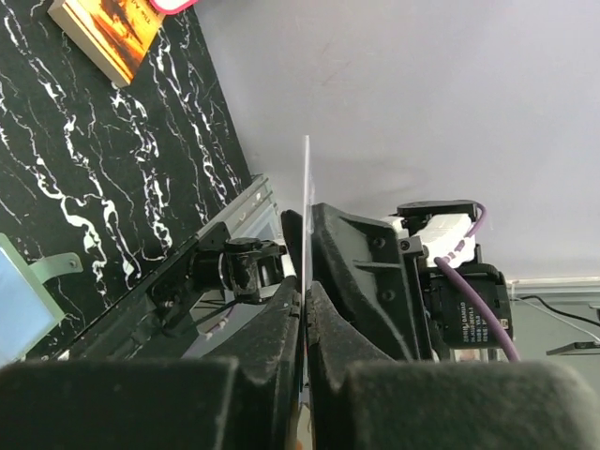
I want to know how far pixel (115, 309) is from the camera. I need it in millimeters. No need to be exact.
481 millimeters

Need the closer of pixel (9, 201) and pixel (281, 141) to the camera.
Pixel (9, 201)

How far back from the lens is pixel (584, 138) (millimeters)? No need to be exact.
607 millimeters

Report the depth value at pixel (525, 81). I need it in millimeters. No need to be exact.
594 millimeters

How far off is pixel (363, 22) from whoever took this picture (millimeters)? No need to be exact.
627 millimeters

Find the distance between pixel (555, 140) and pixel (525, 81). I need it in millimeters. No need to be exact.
107 millimeters

